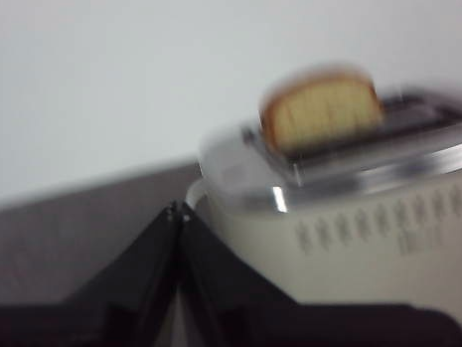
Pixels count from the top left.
<question>Give me the range from the camera to the bread seen at [327, 105]. (in cm)</question>
<answer>~37.6cm</answer>
<question>Estimate the actual length of the bread seen at [327, 105]. (in cm)</question>
<answer>~9.7cm</answer>
